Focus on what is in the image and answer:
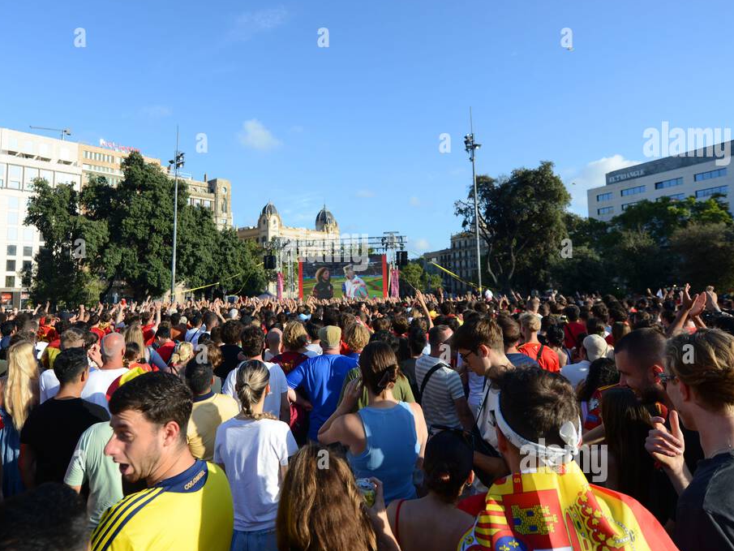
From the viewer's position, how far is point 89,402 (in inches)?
143

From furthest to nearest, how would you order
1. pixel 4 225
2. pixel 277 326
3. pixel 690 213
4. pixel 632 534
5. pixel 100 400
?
1. pixel 4 225
2. pixel 690 213
3. pixel 277 326
4. pixel 100 400
5. pixel 632 534

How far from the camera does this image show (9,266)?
6668cm

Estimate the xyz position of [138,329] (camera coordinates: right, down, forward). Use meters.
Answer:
(-2.76, 0.65, 5.98)

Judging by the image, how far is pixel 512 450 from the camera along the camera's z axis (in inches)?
74.0

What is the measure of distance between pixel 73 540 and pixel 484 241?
42.9m

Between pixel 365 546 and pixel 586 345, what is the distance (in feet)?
15.2

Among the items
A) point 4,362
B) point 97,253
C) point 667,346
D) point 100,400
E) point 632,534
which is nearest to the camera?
point 632,534

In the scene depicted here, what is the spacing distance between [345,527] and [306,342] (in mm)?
4705

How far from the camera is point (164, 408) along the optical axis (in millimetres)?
2256

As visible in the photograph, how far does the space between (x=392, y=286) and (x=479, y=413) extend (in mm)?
41613

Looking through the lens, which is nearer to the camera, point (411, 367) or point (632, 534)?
point (632, 534)

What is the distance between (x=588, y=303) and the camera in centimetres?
1390

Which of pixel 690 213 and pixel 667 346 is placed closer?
pixel 667 346

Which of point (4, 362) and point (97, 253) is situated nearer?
point (4, 362)

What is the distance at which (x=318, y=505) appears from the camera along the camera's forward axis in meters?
1.72

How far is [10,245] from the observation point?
221ft

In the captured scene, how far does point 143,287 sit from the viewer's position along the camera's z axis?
109ft

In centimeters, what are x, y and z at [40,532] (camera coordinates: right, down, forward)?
(-86, 68, 128)

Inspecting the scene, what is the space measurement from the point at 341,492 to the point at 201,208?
129ft

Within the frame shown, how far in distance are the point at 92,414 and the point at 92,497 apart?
724mm

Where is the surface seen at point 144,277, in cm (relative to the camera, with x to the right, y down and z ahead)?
(-1448, 12, 3239)

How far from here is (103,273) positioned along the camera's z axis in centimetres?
3316
